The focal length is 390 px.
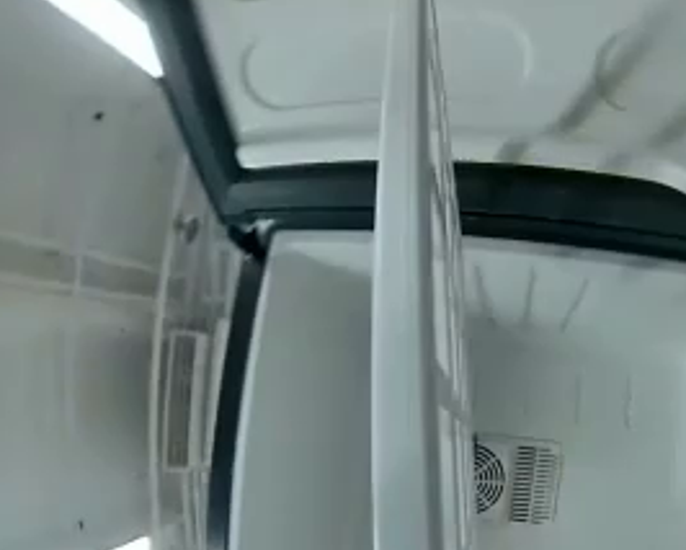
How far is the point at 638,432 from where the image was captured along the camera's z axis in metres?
0.311

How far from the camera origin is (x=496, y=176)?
0.202 m

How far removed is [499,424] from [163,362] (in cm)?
231.8

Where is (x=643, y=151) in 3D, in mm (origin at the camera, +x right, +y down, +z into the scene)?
(145, -74, 166)

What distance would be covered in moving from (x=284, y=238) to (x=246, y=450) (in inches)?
6.04

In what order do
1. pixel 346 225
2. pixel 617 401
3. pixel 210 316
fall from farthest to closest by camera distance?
pixel 210 316 → pixel 617 401 → pixel 346 225

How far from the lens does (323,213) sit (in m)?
0.261

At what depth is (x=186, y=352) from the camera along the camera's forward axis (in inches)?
94.06

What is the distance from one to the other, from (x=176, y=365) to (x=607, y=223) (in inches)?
98.24

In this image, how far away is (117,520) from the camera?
7.285 ft

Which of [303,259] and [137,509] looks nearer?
[303,259]

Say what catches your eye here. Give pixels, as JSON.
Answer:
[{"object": "shelf", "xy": [419, 336]}]

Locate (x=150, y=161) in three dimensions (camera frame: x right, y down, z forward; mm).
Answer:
(-1343, -818, 2849)

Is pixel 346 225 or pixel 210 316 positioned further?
pixel 210 316

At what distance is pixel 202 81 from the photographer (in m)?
0.224

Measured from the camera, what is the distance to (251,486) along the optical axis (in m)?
0.261

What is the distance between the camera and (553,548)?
0.996 feet

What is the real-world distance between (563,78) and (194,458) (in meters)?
2.649
